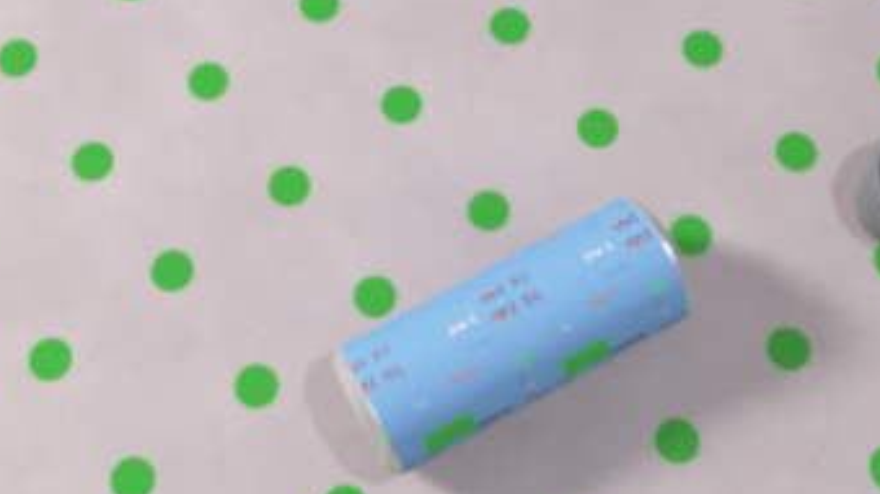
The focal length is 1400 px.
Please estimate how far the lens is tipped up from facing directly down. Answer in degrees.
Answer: approximately 14°
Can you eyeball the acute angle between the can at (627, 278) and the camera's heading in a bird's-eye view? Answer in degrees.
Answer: approximately 57°
